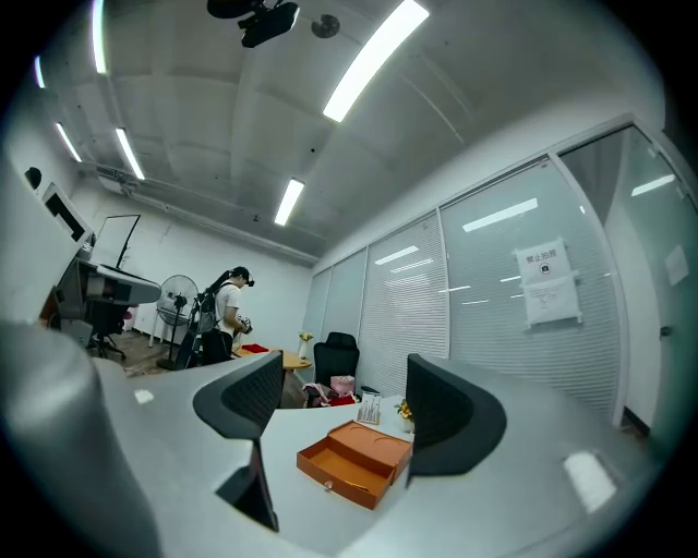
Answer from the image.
From the camera's viewpoint, the farther of pixel 353,300 and pixel 408,325 is pixel 353,300.
As far as I can tell, pixel 254,319 is 3.12 meters from the camera.
Pixel 279,222 appears at a camera distance of 2.76 meters.
The distance between the lens and pixel 242,152 is 2.21 meters.
